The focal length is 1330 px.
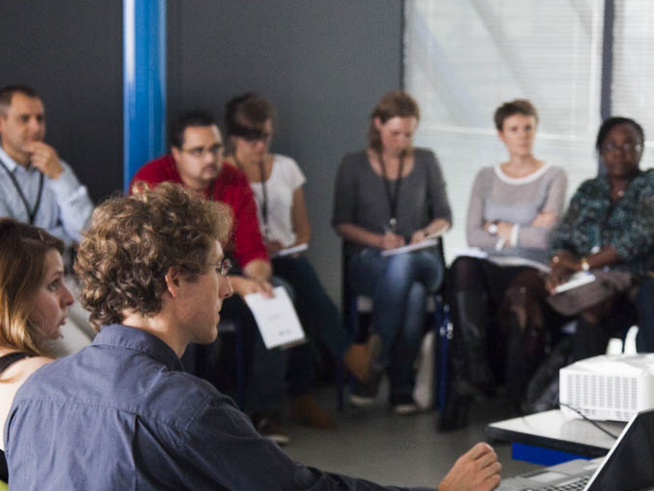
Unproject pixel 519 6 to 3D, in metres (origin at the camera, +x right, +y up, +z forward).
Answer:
(1.03, 1.28, 7.14)

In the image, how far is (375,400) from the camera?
21.6 ft

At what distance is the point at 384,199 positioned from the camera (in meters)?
6.45

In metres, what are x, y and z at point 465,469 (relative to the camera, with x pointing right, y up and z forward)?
(0.24, -0.38, 2.24)

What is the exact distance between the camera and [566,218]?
20.0ft

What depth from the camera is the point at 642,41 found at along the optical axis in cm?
667

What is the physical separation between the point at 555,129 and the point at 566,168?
21 cm

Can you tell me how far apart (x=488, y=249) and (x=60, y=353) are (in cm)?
351

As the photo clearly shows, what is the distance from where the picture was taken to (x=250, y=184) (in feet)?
20.1

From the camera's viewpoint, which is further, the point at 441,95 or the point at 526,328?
the point at 441,95

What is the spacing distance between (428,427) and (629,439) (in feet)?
12.7

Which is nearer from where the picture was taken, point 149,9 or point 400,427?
point 149,9

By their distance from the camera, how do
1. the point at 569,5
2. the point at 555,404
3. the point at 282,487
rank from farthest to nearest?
1. the point at 569,5
2. the point at 555,404
3. the point at 282,487

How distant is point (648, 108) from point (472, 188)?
1.02 metres

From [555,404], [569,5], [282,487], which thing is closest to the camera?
[282,487]

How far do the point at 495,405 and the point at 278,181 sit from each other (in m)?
1.53

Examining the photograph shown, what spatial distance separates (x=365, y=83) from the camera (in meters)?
7.38

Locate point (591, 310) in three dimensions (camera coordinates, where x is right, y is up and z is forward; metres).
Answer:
(1.14, -0.28, 5.67)

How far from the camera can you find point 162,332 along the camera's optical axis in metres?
2.07

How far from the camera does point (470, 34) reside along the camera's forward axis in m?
7.32

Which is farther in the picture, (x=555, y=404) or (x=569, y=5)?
(x=569, y=5)

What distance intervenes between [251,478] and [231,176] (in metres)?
4.00

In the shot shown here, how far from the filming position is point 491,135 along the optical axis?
7211 mm
